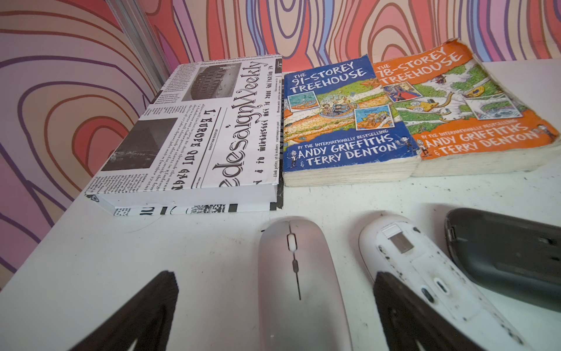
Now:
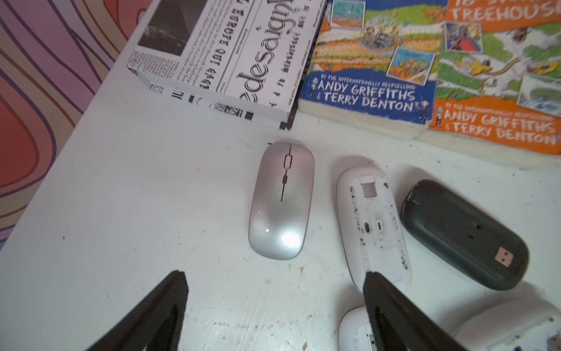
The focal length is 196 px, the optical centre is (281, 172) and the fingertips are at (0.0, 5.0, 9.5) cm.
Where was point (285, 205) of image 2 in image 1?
[307, 305]
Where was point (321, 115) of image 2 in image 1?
[310, 183]
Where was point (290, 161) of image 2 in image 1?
[295, 240]
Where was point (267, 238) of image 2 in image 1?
out of view
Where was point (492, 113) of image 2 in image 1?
[465, 131]
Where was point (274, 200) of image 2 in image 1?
[290, 303]
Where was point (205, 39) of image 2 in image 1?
[176, 147]
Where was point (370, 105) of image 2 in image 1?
[356, 156]
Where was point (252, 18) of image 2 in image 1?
[220, 121]
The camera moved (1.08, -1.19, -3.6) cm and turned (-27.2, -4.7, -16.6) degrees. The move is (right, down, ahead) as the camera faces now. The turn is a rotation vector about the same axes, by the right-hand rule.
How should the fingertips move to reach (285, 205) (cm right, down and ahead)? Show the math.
Match in image 1: (307, 305)
Lens distortion: small, but non-square pixels can throw off triangulation
Depth by eye ≈ 19.0 cm
Right of the camera ≈ 0.4 cm
Down from the camera ≈ 3.0 cm
Offset = (right, down, depth) − fingertips = (0.4, 3.0, 19.0) − (0.0, 5.0, 9.5) = (0.4, -2.0, 9.5) cm
Between the fingers? no
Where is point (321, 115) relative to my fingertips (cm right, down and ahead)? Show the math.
Match in image 1: (310, 183)
Lens distortion: small
Corrected for the turn = (310, 183) rotated by (27.2, 4.7, 16.6) degrees = (339, 97)
Shift in x = 339 − 321 = 18 px
Pixels from centre = 339 − 281 = 58 px
Depth = (focal length × move right − pixels from centre × move ahead) ÷ shift = (196 × 1.08 − 58 × (-3.6)) ÷ 18 = (211.68 − (-208.8)) ÷ 18 = 420.48 ÷ 18 = 23.4 cm
Right of the camera ≈ 4.8 cm
Down from the camera ≈ -6.3 cm
Offset = (right, down, depth) − fingertips = (4.8, -6.3, 23.4) − (0.0, 5.0, 9.5) = (4.8, -11.3, 13.9) cm
Between the fingers? no
